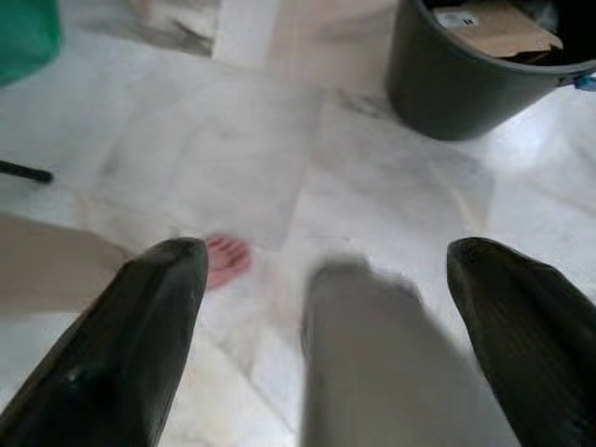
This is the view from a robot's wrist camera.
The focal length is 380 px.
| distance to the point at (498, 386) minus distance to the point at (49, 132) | -732 millimetres |
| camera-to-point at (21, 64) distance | 829 millimetres |
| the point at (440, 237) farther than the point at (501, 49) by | 217 millimetres |
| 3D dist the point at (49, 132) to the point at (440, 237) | 823 millimetres |
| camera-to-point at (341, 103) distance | 681 millimetres |
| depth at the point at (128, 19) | 782 millimetres |
